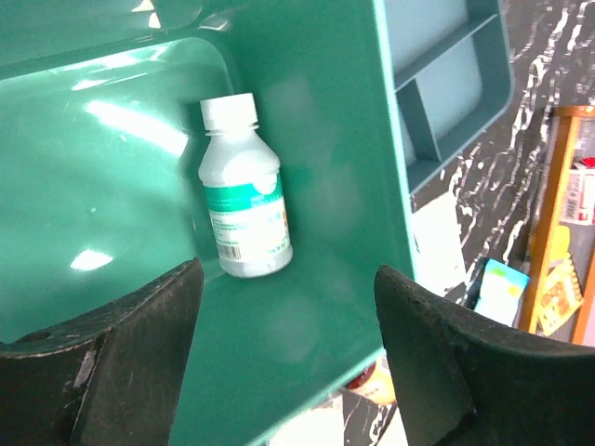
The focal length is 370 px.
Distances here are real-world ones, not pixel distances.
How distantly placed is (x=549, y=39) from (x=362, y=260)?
0.38m

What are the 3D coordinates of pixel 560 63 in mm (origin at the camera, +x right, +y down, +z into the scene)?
(301, -181, 402)

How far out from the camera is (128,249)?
0.21m

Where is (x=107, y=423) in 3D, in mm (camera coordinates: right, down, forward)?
(-39, 42, 76)

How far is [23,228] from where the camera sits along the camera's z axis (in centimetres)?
18.2

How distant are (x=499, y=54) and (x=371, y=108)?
0.25 metres

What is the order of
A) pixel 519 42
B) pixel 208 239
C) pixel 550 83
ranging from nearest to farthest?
1. pixel 208 239
2. pixel 519 42
3. pixel 550 83

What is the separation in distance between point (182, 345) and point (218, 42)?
16.5 centimetres

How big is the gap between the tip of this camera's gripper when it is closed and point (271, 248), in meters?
0.06

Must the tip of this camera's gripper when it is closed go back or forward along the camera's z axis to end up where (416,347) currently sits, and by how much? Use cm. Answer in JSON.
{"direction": "back", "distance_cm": 5.0}

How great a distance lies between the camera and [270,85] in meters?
0.18

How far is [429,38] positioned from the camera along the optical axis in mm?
291

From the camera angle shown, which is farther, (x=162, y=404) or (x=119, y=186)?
(x=119, y=186)

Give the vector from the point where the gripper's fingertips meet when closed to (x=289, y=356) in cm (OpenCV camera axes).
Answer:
(0.1, 4.0, 1.5)

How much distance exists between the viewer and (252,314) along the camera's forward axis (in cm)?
19.9

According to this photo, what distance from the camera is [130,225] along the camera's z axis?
0.21m

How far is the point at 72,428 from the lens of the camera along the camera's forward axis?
6.7 cm

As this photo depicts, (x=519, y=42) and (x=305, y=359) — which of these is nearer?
(x=305, y=359)

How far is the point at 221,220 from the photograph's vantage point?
0.654 feet

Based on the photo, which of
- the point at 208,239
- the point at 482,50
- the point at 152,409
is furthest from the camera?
the point at 482,50

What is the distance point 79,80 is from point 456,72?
29.1cm

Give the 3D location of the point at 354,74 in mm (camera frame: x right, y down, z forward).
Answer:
(23, -55, 133)

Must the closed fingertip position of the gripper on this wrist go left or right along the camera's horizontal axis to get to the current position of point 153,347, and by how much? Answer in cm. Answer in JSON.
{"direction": "left", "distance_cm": 3.6}

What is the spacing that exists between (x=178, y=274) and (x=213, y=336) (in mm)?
75

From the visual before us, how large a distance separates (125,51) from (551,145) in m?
0.45

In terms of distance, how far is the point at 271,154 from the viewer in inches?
7.93
